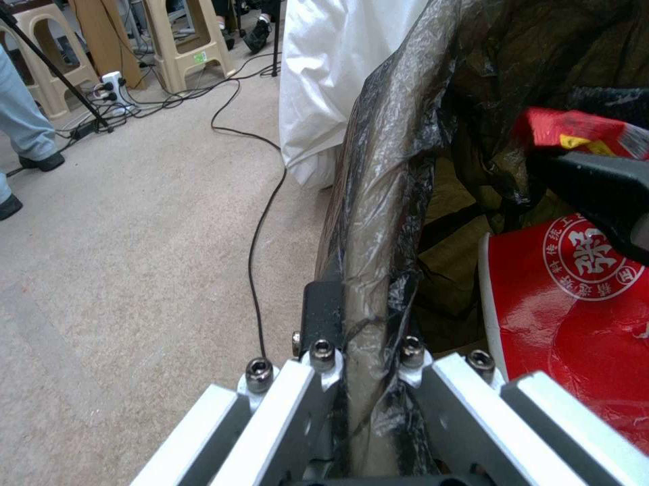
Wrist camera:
Need to know if the spot at x=26, y=221 is further from the camera than the spot at x=208, y=76. (yes/no)
no

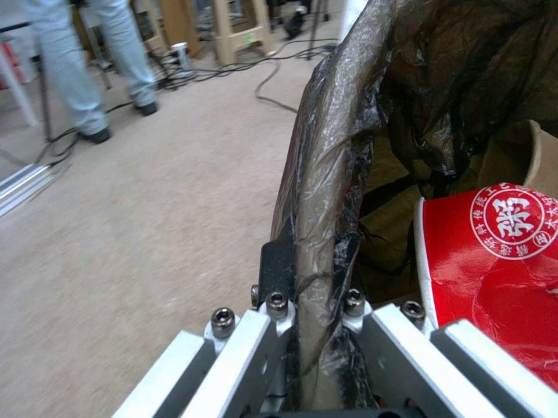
Need to know if the spot at x=31, y=146 is further from the camera than the spot at x=168, y=213. (yes/no)
yes

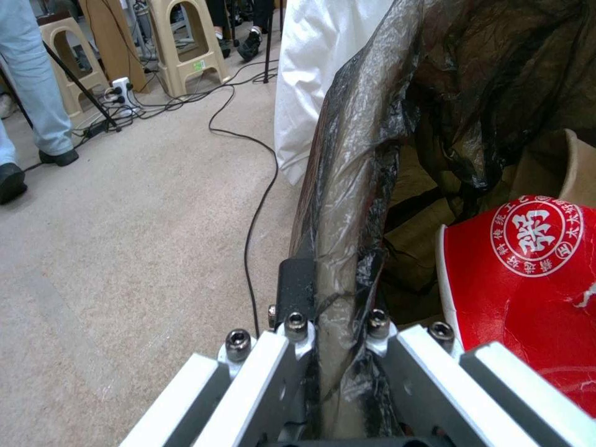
Need to know if the spot at x=311, y=75 is further from the camera than the spot at x=226, y=87. (yes/no)
no

